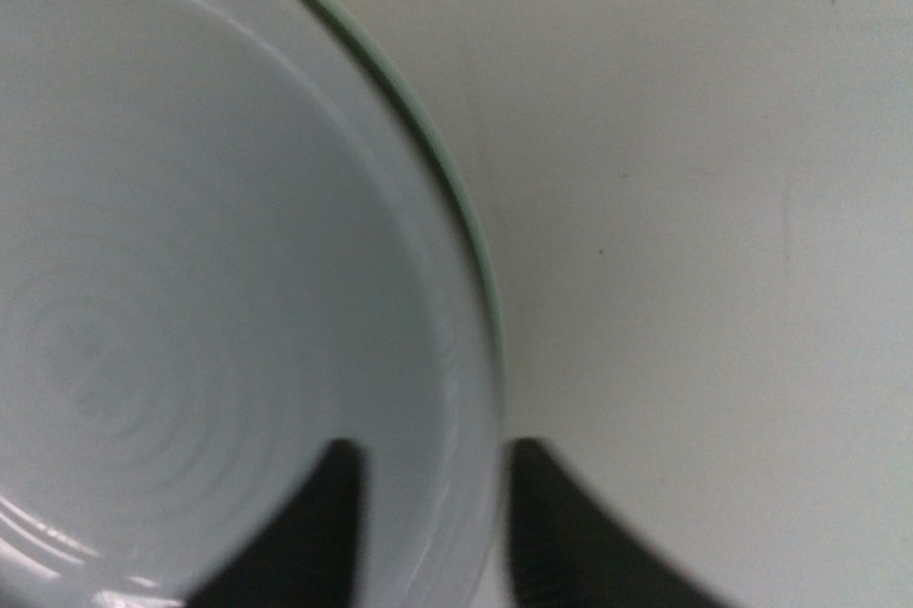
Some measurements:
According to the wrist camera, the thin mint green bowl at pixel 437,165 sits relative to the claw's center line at 1.6 inches up.
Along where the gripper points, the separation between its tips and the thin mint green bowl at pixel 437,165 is 2.5 inches.
